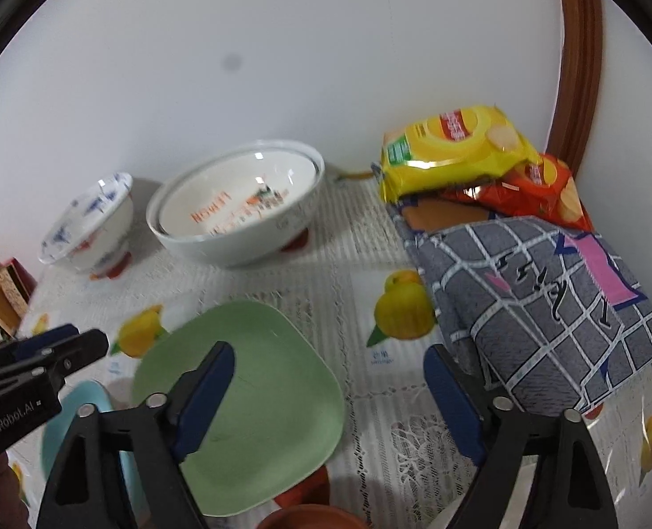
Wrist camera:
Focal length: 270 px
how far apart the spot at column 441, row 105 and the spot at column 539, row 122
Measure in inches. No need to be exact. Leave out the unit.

8

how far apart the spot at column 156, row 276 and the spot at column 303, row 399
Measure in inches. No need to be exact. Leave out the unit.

9

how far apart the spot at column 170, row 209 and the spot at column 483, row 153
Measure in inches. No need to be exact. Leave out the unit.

14

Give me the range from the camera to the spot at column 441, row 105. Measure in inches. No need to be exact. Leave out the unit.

13

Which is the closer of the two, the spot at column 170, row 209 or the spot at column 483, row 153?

spot at column 483, row 153

